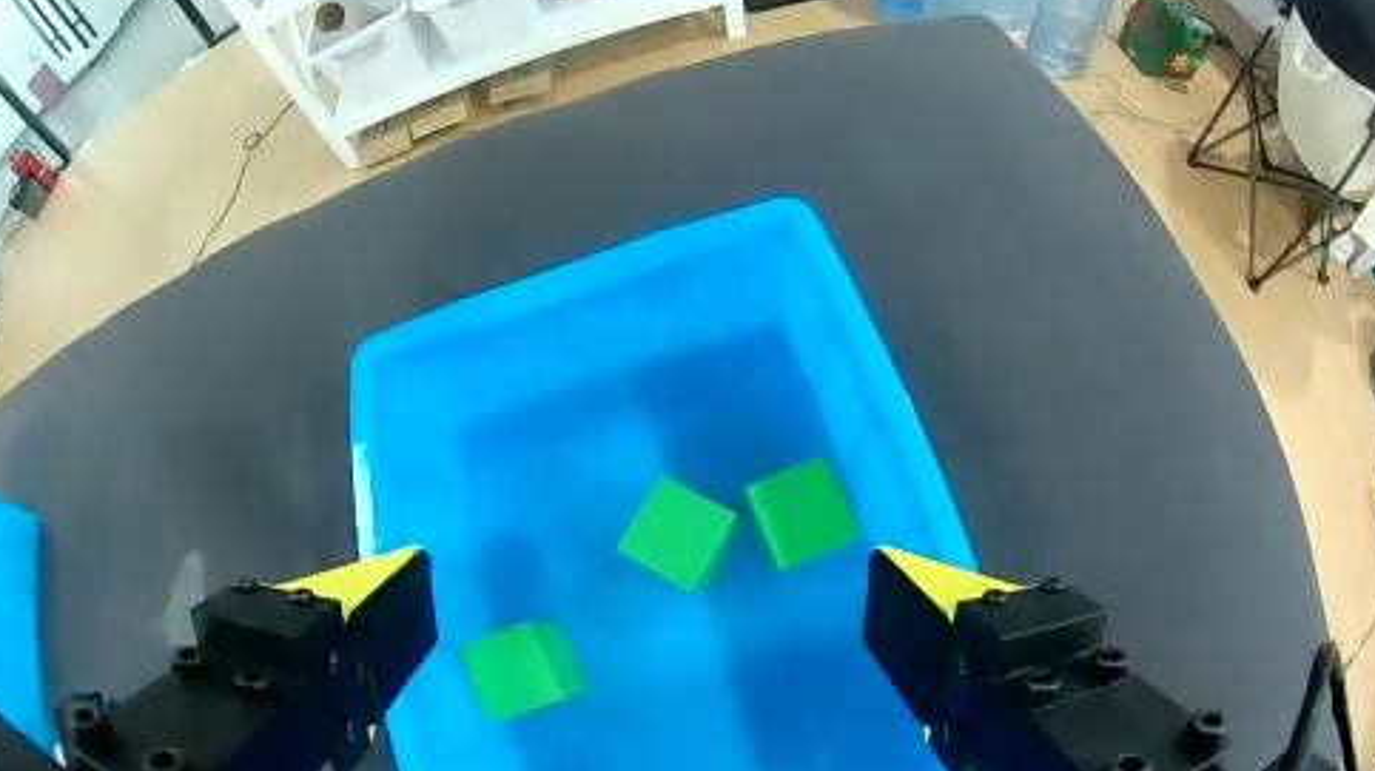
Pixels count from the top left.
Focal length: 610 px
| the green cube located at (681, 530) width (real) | 30 millimetres |
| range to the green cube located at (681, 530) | 190 millimetres |
